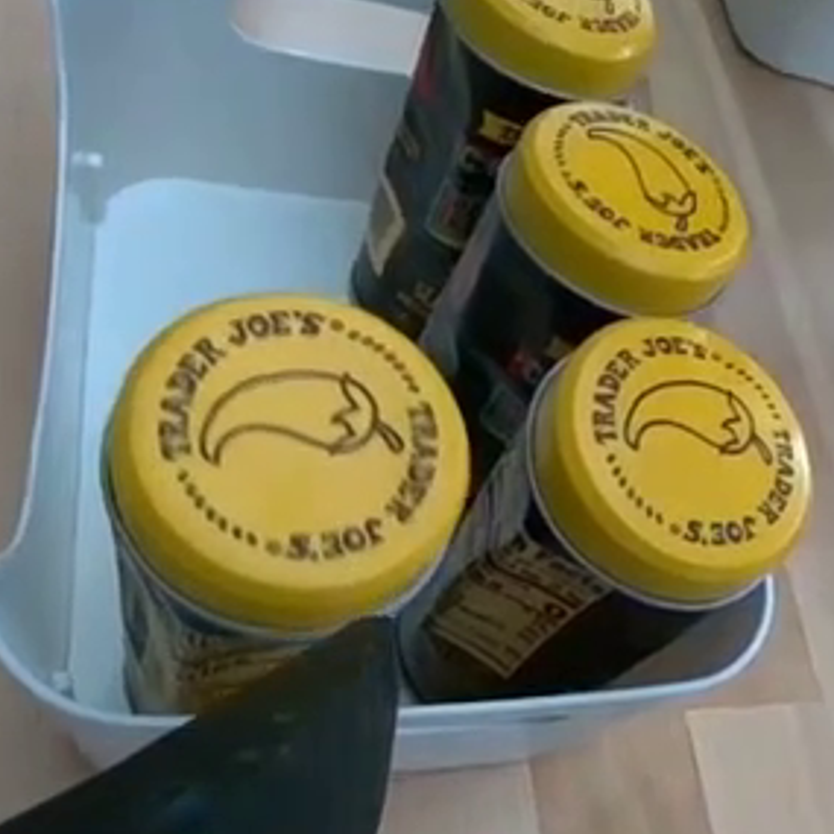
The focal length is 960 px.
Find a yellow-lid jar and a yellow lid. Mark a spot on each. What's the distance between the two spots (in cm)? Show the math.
Yellow-lid jar: at (636, 519), depth ≈ 14.5 cm
Yellow lid: at (291, 446), depth ≈ 12.9 cm
Offset in the image plane ≈ 4.9 cm
Depth offset = 14.5 − 12.9 = 1.6 cm
Straight-line distance = √(offset in the image plane² + depth offset²) = √(4.9² + 1.6²) = 5.2 cm
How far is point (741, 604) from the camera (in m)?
0.181
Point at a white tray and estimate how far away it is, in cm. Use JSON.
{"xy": [226, 124], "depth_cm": 26.8}
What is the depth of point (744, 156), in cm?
39.9
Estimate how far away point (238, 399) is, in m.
0.129
